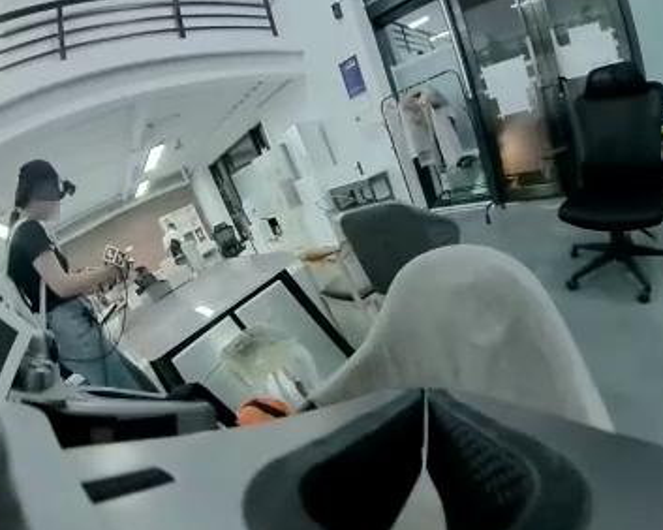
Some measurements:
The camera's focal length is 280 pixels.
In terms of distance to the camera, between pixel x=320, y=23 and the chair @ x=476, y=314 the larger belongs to pixel x=320, y=23.
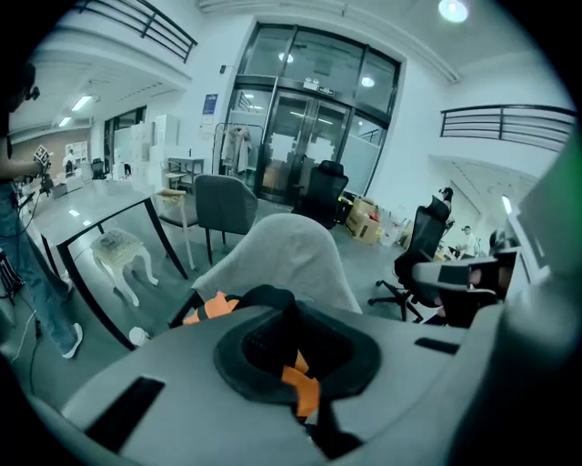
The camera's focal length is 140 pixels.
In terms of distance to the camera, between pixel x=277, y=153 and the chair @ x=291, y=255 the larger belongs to pixel x=277, y=153.
